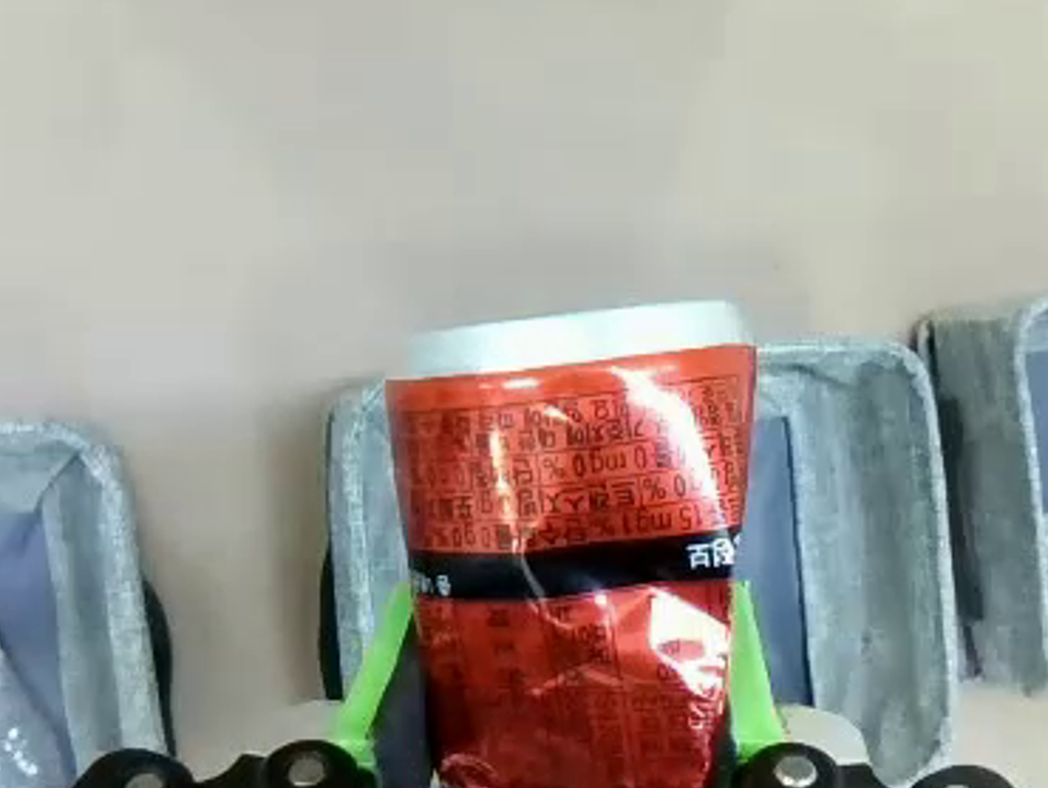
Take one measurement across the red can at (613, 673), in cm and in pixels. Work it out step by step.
True span ≈ 3.8 cm
Edge pixels: (429, 696), (730, 659)
Apparent span = √((730 − 429)² + (696 − 659)²) = 303 px
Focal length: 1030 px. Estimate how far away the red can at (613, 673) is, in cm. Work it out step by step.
Distance = focal length × true span ÷ apparent span = 1030 × 3.8 ÷ 303 = 12.9 cm
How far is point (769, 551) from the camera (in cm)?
52.4
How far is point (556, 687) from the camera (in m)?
0.12
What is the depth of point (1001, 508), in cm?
51.1
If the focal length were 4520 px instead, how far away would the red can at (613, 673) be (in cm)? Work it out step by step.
Distance = focal length × true span ÷ apparent span = 4520 × 3.8 ÷ 303 = 56.7 cm
